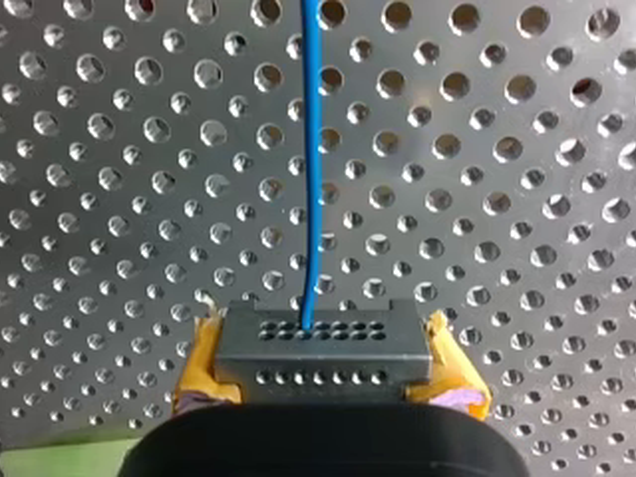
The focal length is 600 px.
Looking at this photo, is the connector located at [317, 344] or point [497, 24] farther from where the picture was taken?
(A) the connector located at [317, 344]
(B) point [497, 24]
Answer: B
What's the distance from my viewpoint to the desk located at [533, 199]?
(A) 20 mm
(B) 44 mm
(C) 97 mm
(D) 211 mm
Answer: D
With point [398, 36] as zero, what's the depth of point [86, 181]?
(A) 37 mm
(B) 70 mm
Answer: A
